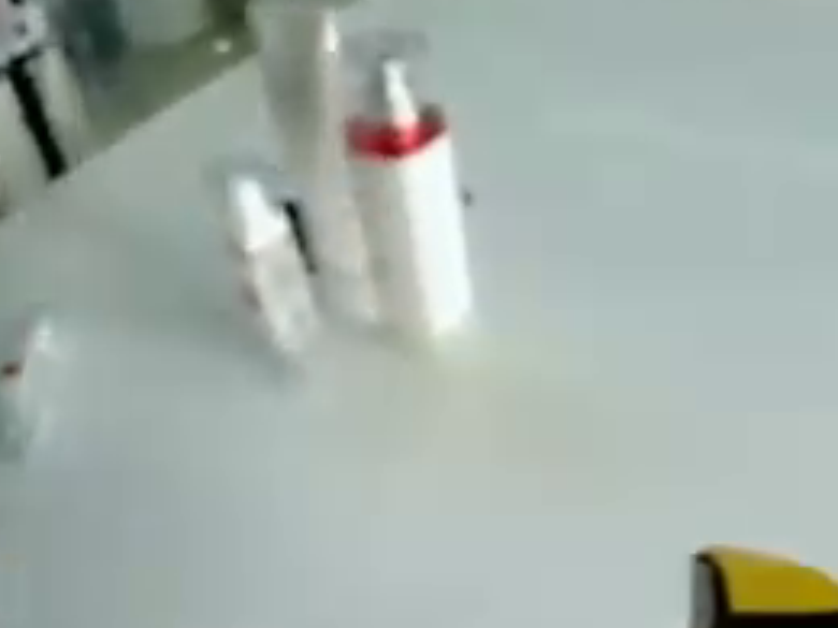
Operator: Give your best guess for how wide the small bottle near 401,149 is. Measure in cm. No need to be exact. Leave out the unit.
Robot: 5
